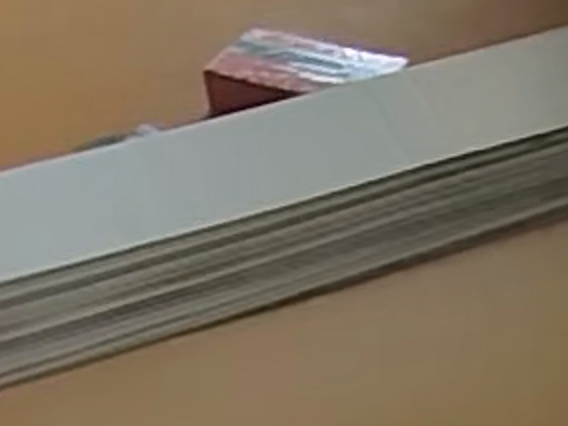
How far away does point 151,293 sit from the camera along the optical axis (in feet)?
2.48

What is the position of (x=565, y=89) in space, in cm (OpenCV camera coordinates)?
(18.9, -8.3, 80.8)

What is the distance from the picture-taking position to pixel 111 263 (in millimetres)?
750

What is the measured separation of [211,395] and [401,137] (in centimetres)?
21.9

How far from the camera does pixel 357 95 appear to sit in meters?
0.85

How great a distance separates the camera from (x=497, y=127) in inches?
31.13

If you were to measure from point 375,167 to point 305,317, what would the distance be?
0.11 m

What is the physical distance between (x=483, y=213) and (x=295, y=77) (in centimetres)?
21.8

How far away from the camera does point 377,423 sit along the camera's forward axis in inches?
26.48

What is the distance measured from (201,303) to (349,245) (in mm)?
99

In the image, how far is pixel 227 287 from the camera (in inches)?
29.99

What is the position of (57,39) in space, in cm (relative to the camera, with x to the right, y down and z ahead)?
(-20.9, -16.2, 116.6)

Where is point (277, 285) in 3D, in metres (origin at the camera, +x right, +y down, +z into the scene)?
(-0.004, 0.044, 0.768)

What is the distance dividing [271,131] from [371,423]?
0.788 ft

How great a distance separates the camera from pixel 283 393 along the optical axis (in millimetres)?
687

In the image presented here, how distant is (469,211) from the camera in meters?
0.79

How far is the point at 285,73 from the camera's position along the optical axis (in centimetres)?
94.3

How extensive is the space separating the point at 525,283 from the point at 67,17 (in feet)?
2.08
